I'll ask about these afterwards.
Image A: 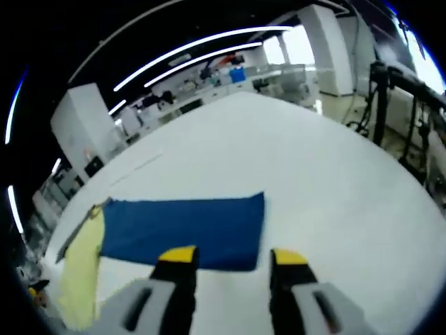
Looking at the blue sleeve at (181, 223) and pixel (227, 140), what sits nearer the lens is the blue sleeve at (181, 223).
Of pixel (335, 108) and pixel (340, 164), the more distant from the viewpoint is pixel (335, 108).
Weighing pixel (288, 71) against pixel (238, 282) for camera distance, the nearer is pixel (238, 282).
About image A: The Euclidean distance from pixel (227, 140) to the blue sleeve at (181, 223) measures 8.1 inches.
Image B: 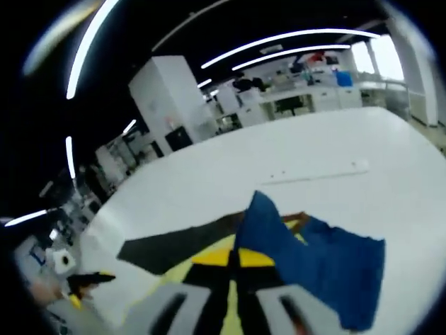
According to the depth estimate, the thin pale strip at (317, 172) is 12.5 inches from the camera.
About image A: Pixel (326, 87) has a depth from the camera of 94.7 inches.
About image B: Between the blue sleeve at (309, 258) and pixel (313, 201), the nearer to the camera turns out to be the blue sleeve at (309, 258).
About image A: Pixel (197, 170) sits 10.6 inches from the camera.
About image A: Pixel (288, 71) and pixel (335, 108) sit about 45.4 inches from each other.
